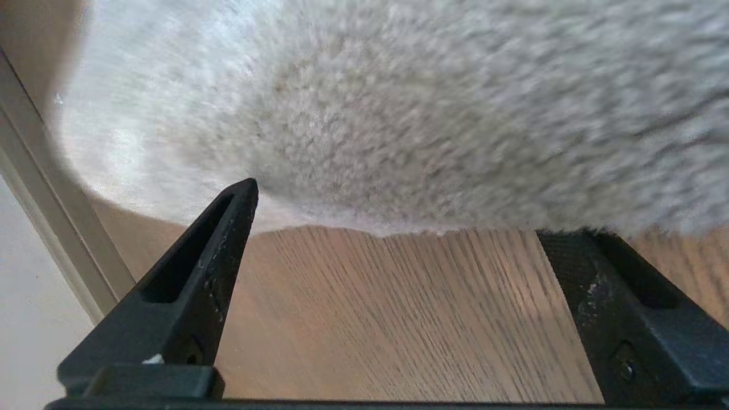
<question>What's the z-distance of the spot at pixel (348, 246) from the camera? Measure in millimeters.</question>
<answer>221</answer>
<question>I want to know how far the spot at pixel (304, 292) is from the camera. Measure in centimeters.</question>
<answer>27.7</answer>
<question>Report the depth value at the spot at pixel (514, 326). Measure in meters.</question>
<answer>0.168</answer>
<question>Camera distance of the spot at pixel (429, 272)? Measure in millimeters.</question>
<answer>188</answer>
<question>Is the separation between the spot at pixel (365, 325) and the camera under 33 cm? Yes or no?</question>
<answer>Yes.</answer>
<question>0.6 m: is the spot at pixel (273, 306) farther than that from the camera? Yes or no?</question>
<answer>No.</answer>
